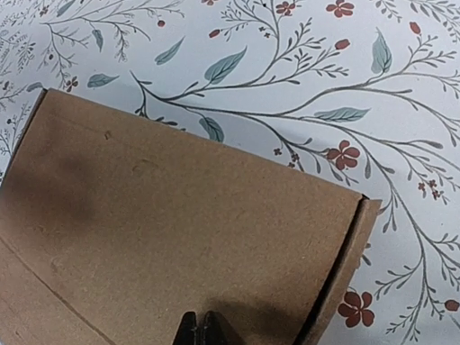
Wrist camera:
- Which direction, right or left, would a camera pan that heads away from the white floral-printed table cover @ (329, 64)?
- Left.
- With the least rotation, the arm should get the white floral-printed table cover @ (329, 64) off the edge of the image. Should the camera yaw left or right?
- Left.
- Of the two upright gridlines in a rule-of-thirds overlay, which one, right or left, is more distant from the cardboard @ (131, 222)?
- Right.
